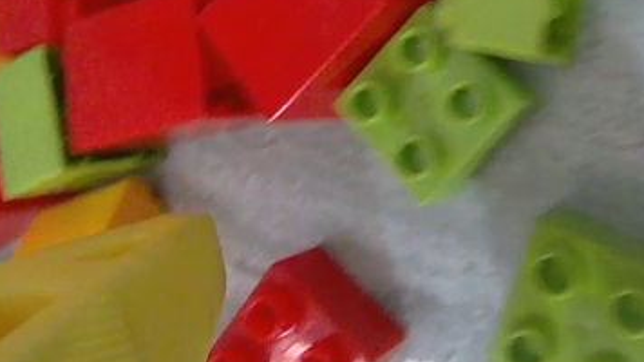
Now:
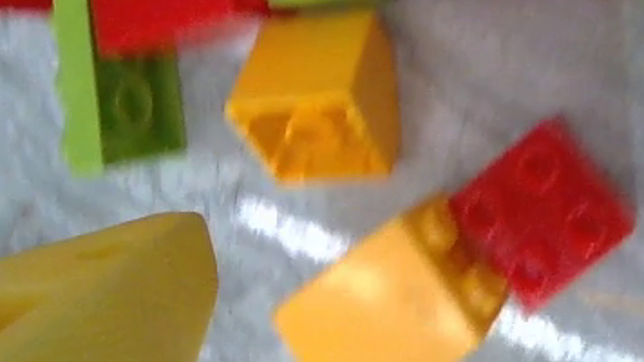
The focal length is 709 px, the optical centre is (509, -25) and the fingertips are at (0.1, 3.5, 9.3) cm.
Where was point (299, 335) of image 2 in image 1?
out of view
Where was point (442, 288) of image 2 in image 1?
out of view
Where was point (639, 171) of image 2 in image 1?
[403, 291]
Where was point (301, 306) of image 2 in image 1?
out of view
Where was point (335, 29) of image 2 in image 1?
[88, 208]
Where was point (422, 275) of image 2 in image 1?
out of view
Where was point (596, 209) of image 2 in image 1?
[328, 347]
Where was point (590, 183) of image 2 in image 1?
[331, 320]
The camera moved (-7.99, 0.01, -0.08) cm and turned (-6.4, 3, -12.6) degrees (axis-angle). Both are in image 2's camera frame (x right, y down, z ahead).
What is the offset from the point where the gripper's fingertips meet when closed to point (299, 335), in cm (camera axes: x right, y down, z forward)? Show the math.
Same point in image 1: out of view, so can't triangulate
Depth ≈ 15.4 cm
Right of the camera = (x − centre x) × depth ÷ focal length = (299 − 509) × 15.4 ÷ 709 = -4.6 cm
Down from the camera = (y − centre y) × depth ÷ focal length = (335 − (-25)) × 15.4 ÷ 709 = 7.8 cm
From the fingertips = (right, down, depth) − fingertips = (-4.6, 7.8, 15.4) − (0.1, 3.5, 9.3) = (-4.7, 4.3, 6.1) cm
Would the fingertips close on that exact spot? no
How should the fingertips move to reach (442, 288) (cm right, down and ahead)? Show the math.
Same point in image 1: out of view, so can't triangulate
Depth ≈ 14.7 cm
Right of the camera = (x − centre x) × depth ÷ focal length = (442 − 509) × 14.7 ÷ 709 = -1.4 cm
Down from the camera = (y − centre y) × depth ÷ focal length = (288 − (-25)) × 14.7 ÷ 709 = 6.5 cm
From the fingertips = (right, down, depth) − fingertips = (-1.4, 6.5, 14.7) − (0.1, 3.5, 9.3) = (-1.5, 3.0, 5.4) cm
Would the fingertips close on that exact spot? no
